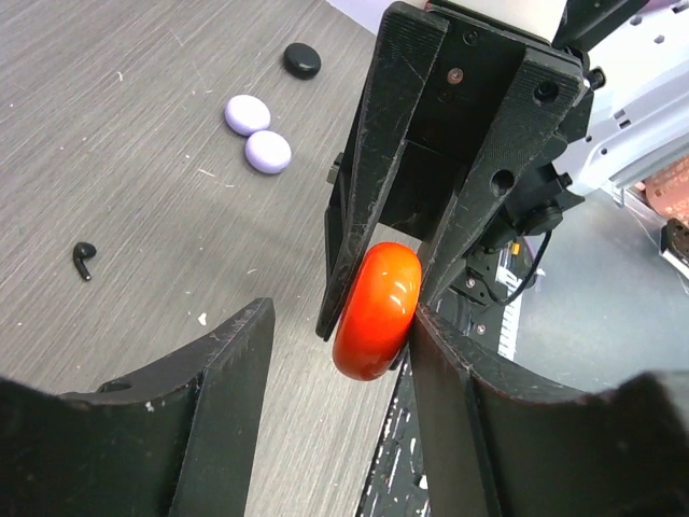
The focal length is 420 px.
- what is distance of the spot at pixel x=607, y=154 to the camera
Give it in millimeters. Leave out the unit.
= 376
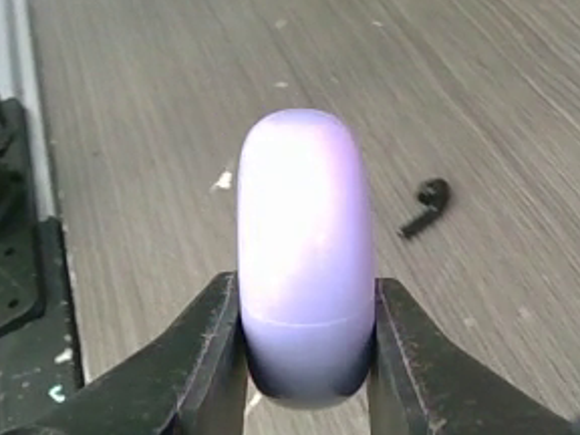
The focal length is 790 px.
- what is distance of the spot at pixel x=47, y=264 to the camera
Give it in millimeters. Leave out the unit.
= 445
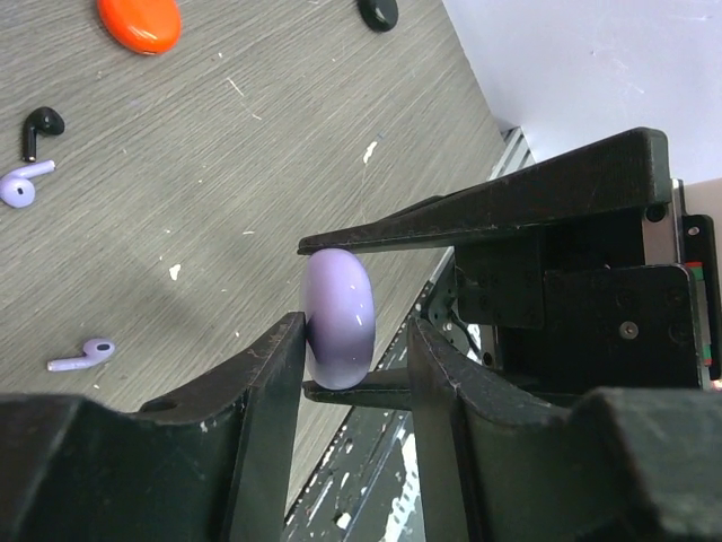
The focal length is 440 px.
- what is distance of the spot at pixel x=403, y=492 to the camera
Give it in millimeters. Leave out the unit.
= 424
